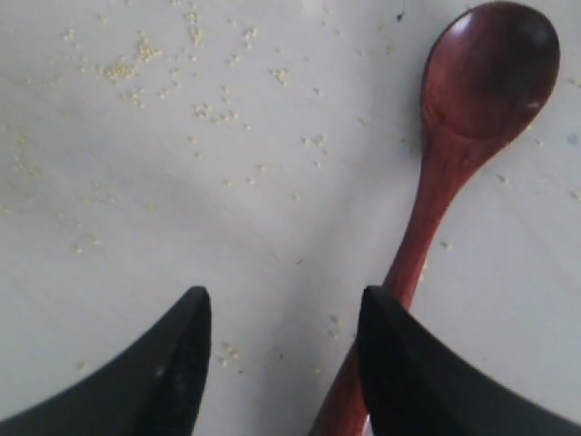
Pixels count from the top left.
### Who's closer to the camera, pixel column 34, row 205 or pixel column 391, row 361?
pixel column 391, row 361

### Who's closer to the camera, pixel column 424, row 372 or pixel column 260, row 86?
pixel column 424, row 372

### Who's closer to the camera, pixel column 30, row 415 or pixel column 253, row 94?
pixel column 30, row 415

